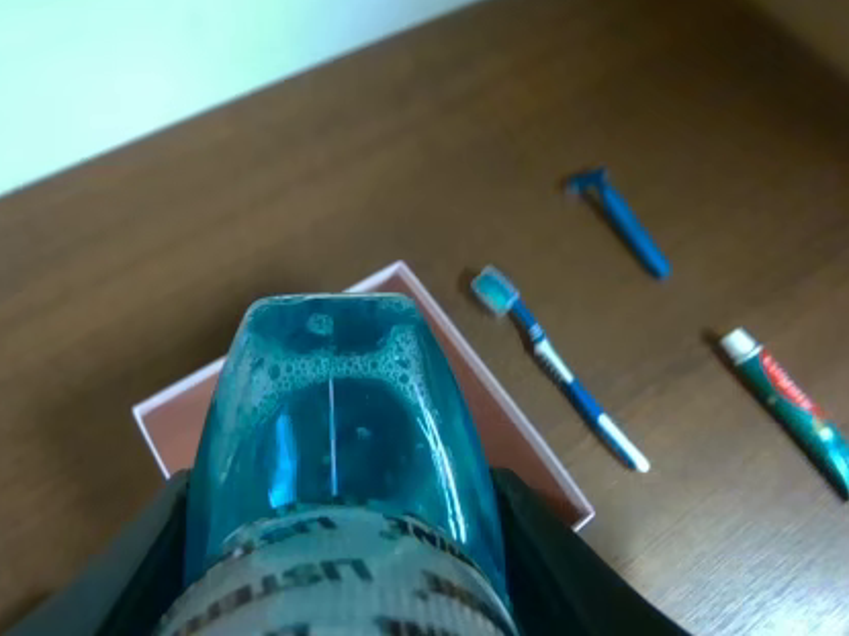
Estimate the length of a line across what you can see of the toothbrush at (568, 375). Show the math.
Real size ≈ 18.8 cm
Opposite edges: (481, 275), (649, 468)
Size in the image = √((649 - 481)² + (468 - 275)²) = 256 px
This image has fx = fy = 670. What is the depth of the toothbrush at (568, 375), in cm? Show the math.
Distance = focal length × real size / size in the image = 670 × 18.8 / 256 = 49.2 cm
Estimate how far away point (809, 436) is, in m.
0.498
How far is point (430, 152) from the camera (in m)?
0.611
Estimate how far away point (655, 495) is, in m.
0.476
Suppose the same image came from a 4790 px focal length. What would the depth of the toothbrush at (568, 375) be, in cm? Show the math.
Distance = focal length × real size / size in the image = 4790 × 18.8 / 256 = 351.8 cm
